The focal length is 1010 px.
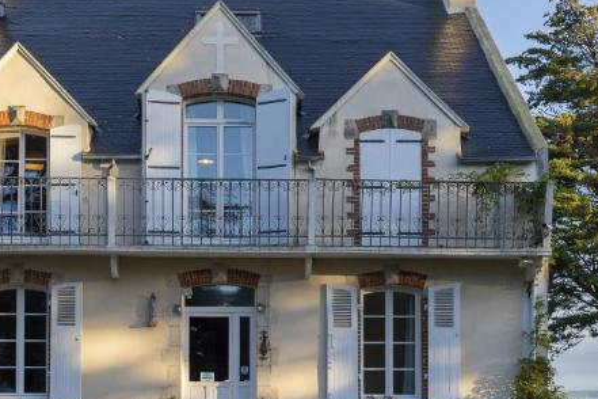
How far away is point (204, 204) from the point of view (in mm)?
13813

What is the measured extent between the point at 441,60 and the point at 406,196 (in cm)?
299

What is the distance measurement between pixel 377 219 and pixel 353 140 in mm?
1182

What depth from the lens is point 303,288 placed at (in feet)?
45.6

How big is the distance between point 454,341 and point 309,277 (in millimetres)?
2169

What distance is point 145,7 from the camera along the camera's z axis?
1731 centimetres

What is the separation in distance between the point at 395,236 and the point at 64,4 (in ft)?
24.4

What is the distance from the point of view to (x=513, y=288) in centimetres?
1392

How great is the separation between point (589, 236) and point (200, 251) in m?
10.3

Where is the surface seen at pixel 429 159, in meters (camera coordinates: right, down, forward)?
(1.80, -0.55, 14.03)

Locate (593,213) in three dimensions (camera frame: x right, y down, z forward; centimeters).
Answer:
(599, 29, 2056)

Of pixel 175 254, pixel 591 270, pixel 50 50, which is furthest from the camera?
pixel 591 270

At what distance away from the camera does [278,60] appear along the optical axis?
15779 millimetres

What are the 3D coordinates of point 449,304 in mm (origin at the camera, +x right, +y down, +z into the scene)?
(2070, 1447, 13856)

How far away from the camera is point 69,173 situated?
1397 centimetres

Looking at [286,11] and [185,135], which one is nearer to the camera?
[185,135]

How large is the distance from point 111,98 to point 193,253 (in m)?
3.08

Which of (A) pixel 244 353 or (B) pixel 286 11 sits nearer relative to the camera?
(A) pixel 244 353

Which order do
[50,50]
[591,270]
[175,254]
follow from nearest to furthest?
[175,254] → [50,50] → [591,270]

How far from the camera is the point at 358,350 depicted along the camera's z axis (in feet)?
45.3

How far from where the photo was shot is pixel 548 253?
1334 cm

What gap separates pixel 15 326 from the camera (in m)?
13.8
